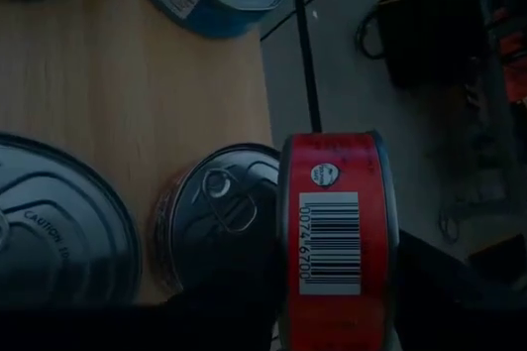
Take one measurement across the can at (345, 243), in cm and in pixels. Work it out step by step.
Physical span ≈ 3.1 cm
Edges: (282, 243), (397, 243)
Span in the image = 397 - 282 = 115 px
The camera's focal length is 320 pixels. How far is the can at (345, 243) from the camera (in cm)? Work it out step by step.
Depth = focal length · physical span / span in the image = 320 · 3.1 / 115 = 8.6 cm
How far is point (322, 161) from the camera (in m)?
0.094
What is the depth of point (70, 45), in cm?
13.5
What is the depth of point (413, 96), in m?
2.164
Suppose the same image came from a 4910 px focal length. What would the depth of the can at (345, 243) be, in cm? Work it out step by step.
Depth = focal length · physical span / span in the image = 4910 · 3.1 / 115 = 132.4 cm
